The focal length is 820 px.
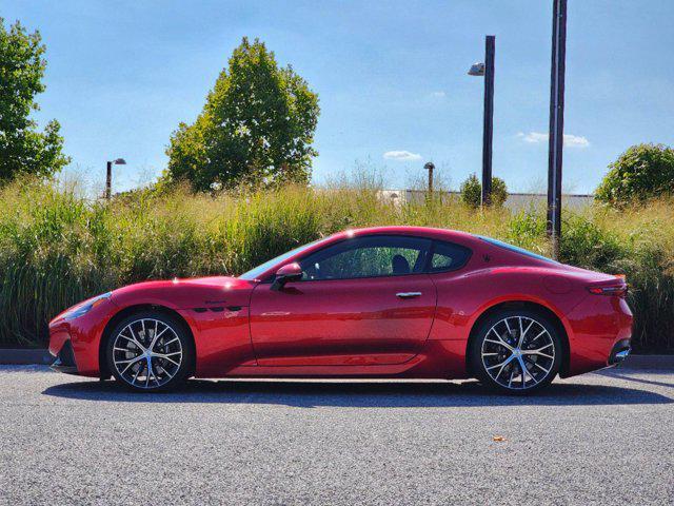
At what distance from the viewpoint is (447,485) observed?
3795mm

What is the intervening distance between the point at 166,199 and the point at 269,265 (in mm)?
5799

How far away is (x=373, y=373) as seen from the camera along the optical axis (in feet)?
21.0

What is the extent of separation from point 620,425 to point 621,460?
40.6 inches

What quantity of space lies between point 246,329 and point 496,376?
6.55ft

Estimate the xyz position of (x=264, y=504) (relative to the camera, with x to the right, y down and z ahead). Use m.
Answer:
(-0.31, 1.07, 3.48)

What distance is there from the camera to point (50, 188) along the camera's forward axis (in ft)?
38.7

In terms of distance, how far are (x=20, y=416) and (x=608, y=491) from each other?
3.76 m

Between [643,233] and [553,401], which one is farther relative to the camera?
[643,233]

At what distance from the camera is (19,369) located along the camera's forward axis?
822 centimetres

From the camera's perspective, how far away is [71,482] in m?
3.81

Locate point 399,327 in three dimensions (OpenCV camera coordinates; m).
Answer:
(0.49, 0.58, 6.39)

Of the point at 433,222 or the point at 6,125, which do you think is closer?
the point at 433,222

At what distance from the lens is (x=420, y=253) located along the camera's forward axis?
6.70 metres

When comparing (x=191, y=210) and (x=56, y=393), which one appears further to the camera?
(x=191, y=210)

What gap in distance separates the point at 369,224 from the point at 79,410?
275 inches

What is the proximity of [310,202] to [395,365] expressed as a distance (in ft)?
19.6

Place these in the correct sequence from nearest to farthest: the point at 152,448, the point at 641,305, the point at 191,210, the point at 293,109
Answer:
the point at 152,448 < the point at 641,305 < the point at 191,210 < the point at 293,109

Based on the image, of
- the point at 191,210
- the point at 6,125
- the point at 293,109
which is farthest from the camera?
the point at 293,109

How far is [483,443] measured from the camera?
15.5 feet

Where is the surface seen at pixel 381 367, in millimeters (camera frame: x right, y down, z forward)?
(350, 893, 6398)

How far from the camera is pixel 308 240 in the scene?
11586 millimetres

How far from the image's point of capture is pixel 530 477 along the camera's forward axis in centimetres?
396
